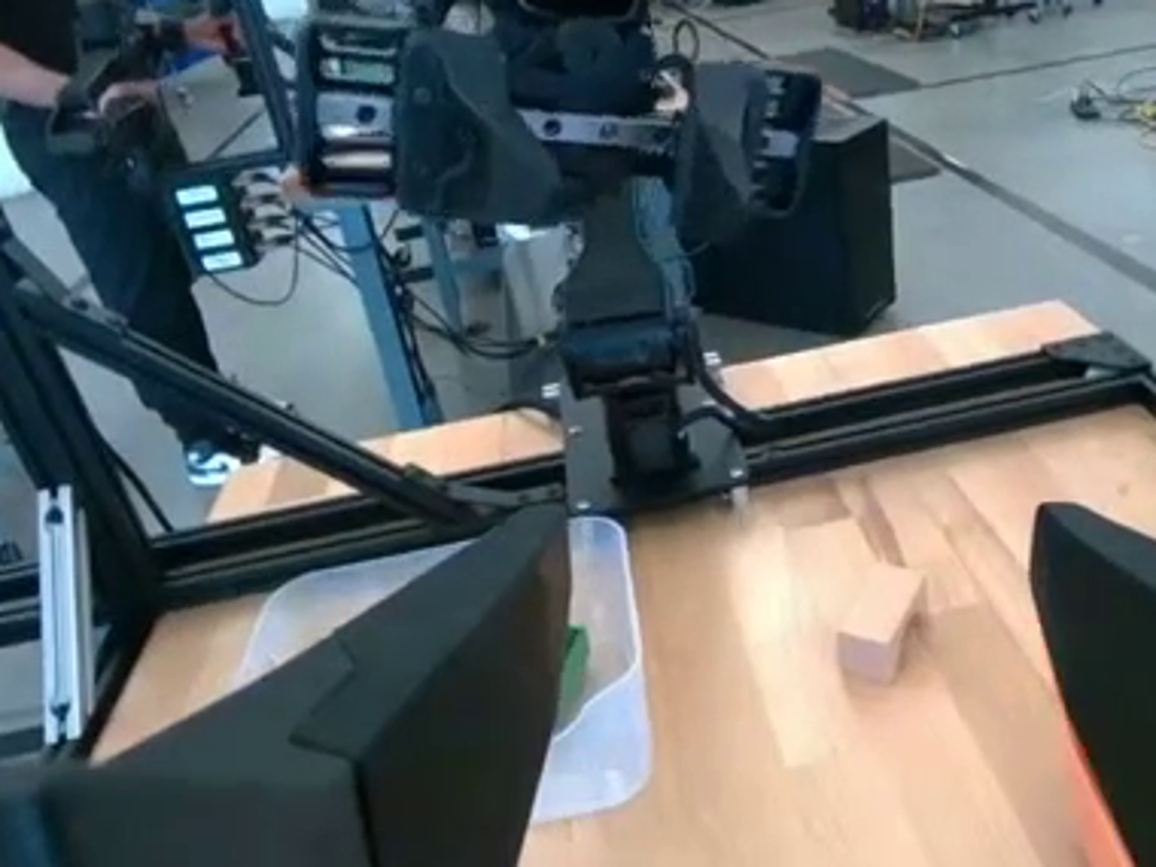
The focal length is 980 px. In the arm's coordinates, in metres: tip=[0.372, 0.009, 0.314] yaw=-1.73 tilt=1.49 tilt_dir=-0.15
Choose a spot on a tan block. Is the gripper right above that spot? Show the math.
Tan block: at (883, 619)
Going straight down, the gripper lands: below the image
Error right in the image ≈ 0.036 m
Error up in the image ≈ 0.321 m
Image right, in the arm's axes = (cos(yaw), sin(yaw)) = (cos(-1.73), sin(-1.73)) = (-0.159, -0.987)
Image up, in the arm's axes = (-sin(yaw), cos(yaw)) = (0.987, -0.159)
Move = error right · image right + error up · image up = 0.036 · (-0.159, -0.987) + 0.321 · (0.987, -0.159) = (0.311, -0.087) m
New position = tip + move = (0.372, 0.009) + (0.311, -0.087) = (0.683, -0.078) m
Distance to move = √(0.311² + (-0.087)²) = 0.323 m
Lined up (within 0.02 m)? 0.323 ≥ 0.02, so no
